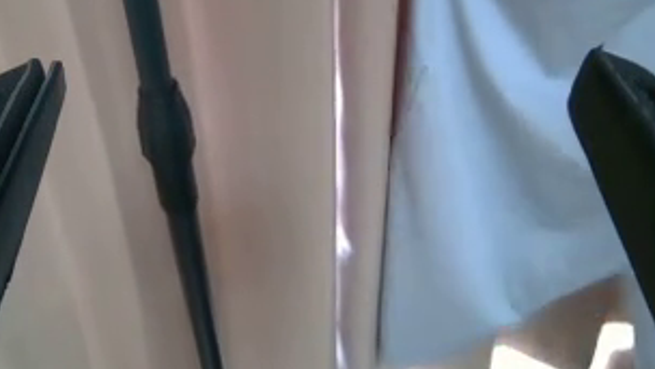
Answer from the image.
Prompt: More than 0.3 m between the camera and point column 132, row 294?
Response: Yes

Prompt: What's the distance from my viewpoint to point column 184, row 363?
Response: 0.954 m

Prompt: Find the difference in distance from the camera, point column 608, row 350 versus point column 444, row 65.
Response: 0.640 m

